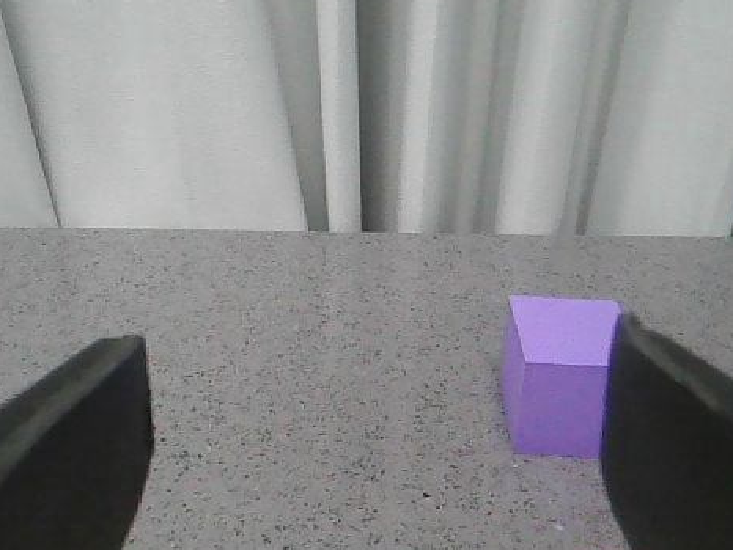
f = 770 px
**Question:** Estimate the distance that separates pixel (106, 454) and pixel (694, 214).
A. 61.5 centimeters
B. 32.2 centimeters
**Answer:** A

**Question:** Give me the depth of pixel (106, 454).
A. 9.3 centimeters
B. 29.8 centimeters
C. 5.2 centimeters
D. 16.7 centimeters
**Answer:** A

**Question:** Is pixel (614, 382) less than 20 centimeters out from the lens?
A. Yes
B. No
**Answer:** A

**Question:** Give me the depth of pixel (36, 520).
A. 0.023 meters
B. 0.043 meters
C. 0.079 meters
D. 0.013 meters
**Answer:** C

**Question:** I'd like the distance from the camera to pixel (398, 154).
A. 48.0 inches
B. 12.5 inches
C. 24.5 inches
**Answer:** C

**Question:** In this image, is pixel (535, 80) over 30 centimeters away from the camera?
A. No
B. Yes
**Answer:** B

